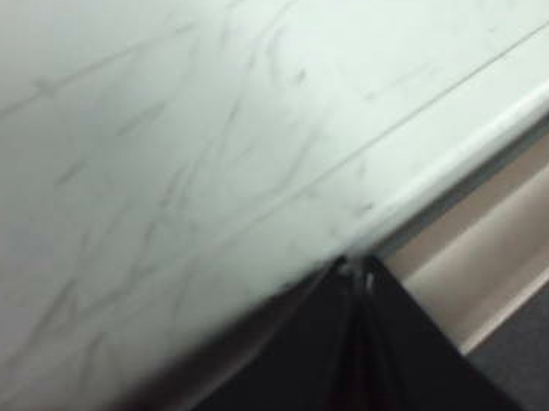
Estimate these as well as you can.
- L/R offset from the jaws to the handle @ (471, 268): 2.1 cm to the right
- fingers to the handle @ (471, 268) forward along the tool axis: 1.2 cm
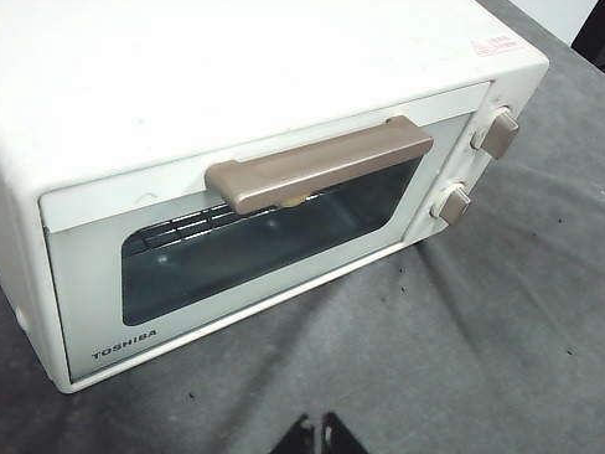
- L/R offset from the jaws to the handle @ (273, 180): 2.3 cm to the left
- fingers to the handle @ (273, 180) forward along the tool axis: 16.7 cm
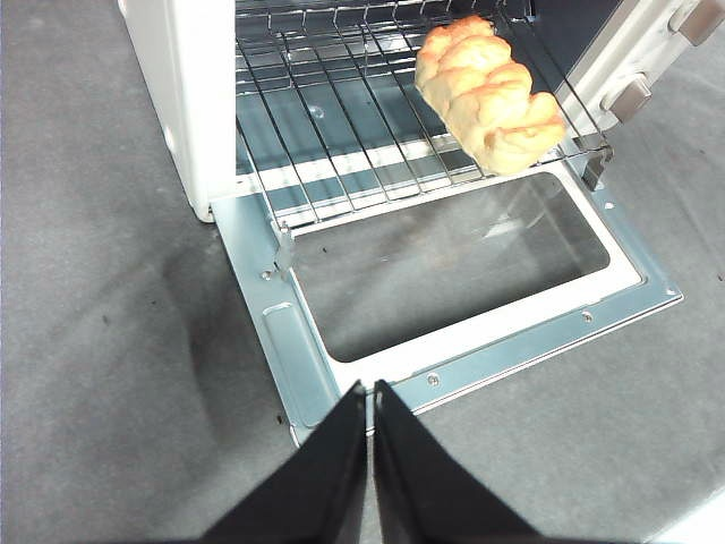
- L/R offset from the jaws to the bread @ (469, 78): 5.8 cm to the right
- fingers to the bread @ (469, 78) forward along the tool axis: 22.7 cm
